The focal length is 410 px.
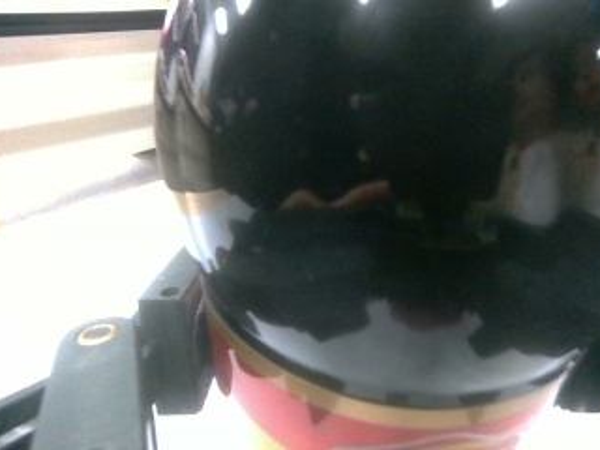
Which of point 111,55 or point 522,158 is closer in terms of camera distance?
point 522,158

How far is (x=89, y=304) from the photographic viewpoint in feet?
0.781

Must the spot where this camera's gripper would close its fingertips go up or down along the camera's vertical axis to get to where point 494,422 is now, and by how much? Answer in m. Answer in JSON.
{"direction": "down", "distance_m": 0.024}

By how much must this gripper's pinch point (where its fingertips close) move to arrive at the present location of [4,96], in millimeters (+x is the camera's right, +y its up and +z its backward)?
(-792, 346, -1008)

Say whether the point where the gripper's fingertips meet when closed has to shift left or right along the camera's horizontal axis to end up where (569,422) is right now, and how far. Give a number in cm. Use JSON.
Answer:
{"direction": "right", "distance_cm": 10.8}

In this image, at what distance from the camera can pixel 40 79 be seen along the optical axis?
115.2 centimetres

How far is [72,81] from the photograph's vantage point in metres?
1.205

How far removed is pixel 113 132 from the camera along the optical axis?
1.351m

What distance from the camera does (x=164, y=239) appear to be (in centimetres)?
29.5

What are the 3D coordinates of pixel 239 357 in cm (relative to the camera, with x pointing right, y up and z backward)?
(-1.0, -2.3, -7.1)

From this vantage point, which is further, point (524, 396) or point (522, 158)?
point (524, 396)

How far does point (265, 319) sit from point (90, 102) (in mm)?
1405

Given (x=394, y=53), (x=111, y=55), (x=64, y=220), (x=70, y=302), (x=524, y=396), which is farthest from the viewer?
(x=111, y=55)

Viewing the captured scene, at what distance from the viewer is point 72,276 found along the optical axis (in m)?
0.257

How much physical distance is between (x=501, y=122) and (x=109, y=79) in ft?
4.693

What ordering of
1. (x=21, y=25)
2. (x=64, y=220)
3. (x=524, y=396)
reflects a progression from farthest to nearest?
(x=21, y=25)
(x=64, y=220)
(x=524, y=396)

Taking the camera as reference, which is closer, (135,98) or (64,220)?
(64,220)

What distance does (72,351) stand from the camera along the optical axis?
0.223 ft

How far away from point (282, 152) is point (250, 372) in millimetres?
42

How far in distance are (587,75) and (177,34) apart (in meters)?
0.047

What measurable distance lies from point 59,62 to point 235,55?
53.57 inches

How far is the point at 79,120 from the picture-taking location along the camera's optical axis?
126.7 centimetres

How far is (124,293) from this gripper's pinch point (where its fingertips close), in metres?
0.183

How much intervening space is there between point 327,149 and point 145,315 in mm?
52

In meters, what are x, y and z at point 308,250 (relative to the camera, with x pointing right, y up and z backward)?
(0.001, -0.003, -0.051)

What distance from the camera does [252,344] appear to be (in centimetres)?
6.6

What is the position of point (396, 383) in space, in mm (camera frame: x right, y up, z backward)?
(14, -23, -58)
